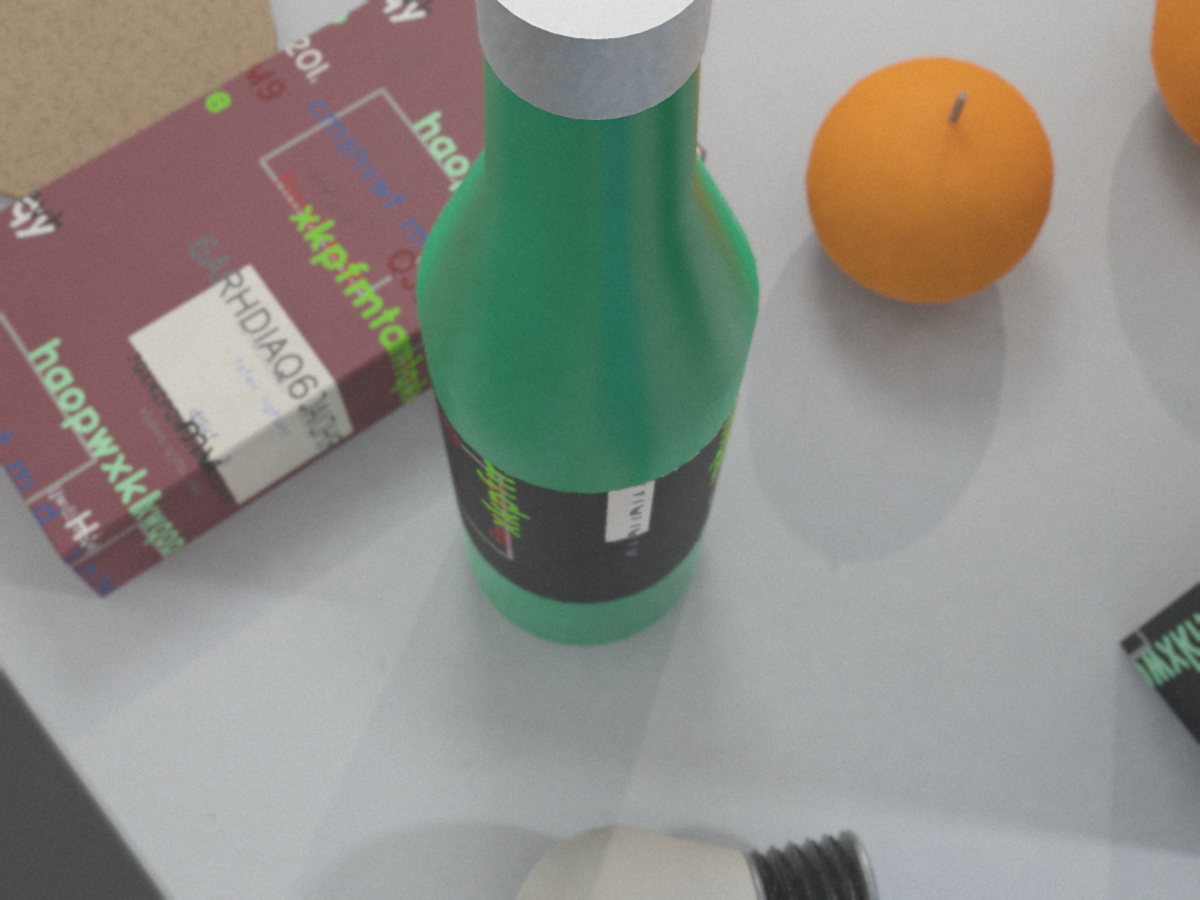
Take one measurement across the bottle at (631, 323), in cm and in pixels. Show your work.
Real size ≈ 5.7 cm
Opposite edges: (419, 323), (755, 323)
Size in pixels = 755 - 419 = 336 px
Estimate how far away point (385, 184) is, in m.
0.399
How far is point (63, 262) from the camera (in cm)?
39.0
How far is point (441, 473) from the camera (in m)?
0.409
